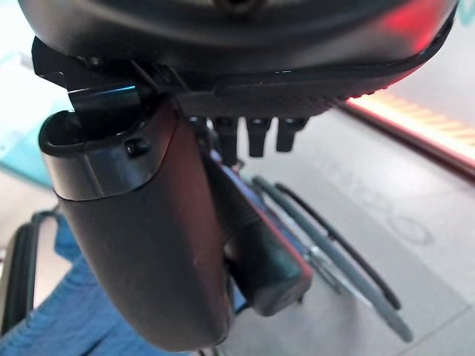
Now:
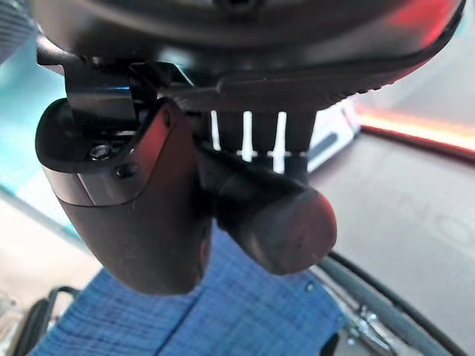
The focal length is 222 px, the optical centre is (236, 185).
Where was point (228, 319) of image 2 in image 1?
hidden
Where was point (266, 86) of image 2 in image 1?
on the gripper
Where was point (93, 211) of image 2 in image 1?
on the gripper
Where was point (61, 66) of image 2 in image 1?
on the gripper
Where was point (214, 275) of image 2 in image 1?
hidden
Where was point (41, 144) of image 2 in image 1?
on the gripper
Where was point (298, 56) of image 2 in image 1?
on the gripper
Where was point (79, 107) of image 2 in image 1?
on the gripper
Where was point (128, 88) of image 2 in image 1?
on the gripper
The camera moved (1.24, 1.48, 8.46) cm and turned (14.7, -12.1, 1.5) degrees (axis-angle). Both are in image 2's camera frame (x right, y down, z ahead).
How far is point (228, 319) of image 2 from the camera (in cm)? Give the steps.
Match in image 1: hidden, so can't triangulate
Depth ≈ 21.1 cm
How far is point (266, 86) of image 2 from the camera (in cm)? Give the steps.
Match in image 1: it moves with the camera, so can't triangulate
Depth ≈ 6.0 cm
